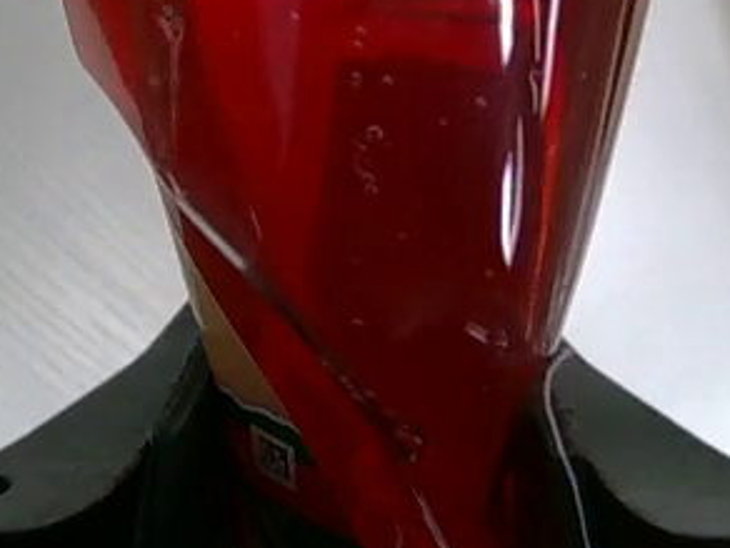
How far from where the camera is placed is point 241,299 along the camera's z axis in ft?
0.28

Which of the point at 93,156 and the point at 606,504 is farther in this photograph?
the point at 93,156

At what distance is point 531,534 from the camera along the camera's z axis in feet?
0.30

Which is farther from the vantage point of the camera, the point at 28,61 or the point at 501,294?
the point at 28,61

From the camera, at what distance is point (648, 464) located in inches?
3.14

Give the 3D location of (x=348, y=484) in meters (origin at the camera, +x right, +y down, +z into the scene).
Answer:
(-0.001, 0.019, 0.090)

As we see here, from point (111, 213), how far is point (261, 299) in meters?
0.24

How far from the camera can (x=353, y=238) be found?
0.08 m

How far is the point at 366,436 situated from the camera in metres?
0.09

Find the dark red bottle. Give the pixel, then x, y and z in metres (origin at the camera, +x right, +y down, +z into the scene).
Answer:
(356, 166), at (-0.001, -0.009, 0.076)

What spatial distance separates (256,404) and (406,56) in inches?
1.43

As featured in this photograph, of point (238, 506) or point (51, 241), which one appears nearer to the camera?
point (238, 506)

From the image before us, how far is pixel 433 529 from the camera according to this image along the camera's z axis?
0.09m

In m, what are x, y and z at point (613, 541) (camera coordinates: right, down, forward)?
(0.016, 0.017, 0.063)

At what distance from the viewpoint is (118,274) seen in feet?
1.04

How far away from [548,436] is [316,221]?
0.03 m

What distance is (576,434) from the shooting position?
8.8 cm
